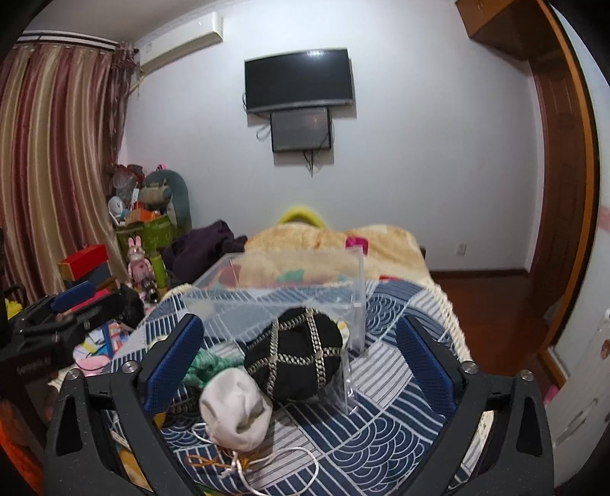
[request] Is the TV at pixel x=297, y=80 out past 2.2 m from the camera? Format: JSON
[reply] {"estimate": false}
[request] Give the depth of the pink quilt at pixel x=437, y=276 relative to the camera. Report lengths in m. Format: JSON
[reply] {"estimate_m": null}
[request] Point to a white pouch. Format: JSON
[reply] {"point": [236, 412]}
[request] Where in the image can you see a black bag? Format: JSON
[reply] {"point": [294, 359]}
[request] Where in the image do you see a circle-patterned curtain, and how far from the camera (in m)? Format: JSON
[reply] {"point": null, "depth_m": null}
